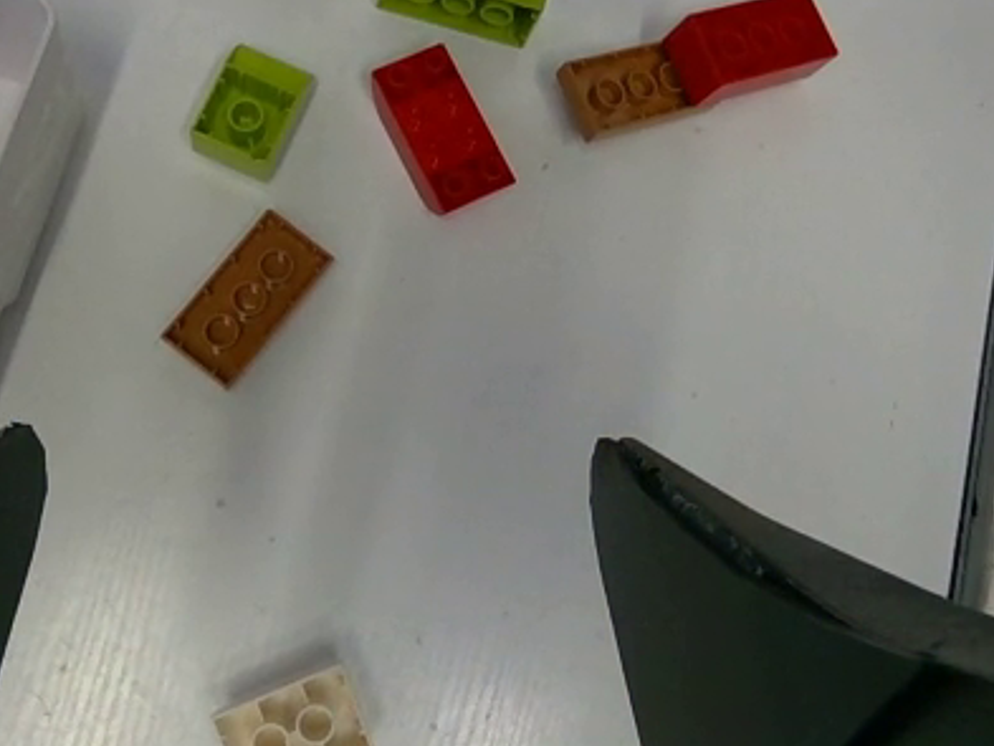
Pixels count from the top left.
To slide the small lime brick at (251, 110) toward the red brick at (441, 127), which way should I push it, right or left, from the camera's view?
A: left
B: right
Answer: B: right
To drag the orange-brown brick at (246, 297) away from the red brick at (441, 127), should I pull it leftward in the picture?
A: no
B: yes
Answer: B: yes
If a printer prints this photo starting from its bottom edge, which of the orange-brown brick at (246, 297) or the red brick at (441, 127) gets printed first?
A: the red brick
B: the orange-brown brick
Answer: B: the orange-brown brick
If the tan brick at (294, 729) swapped spots with whatever lies at the centre of the frame, would the tan brick at (294, 729) head left or right?
A: left
B: right
Answer: B: right
